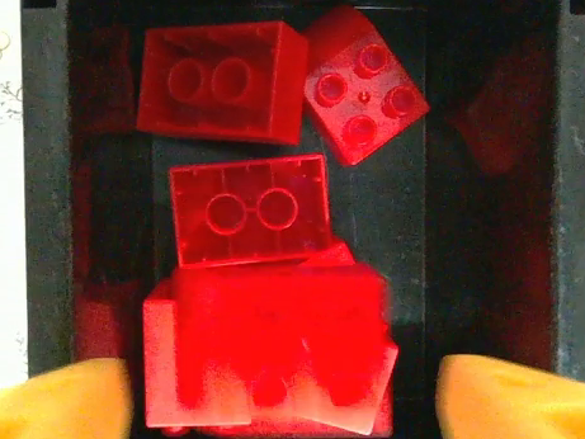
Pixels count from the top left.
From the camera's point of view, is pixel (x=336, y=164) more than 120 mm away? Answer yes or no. yes
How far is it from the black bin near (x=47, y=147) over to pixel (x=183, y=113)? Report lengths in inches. approximately 2.3 in
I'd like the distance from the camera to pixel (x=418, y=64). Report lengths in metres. approximately 0.173 m
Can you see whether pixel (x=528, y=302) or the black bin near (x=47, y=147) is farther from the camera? pixel (x=528, y=302)
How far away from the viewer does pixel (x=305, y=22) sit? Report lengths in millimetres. approximately 169 mm
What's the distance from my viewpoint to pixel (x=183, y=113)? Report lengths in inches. approximately 5.9 in
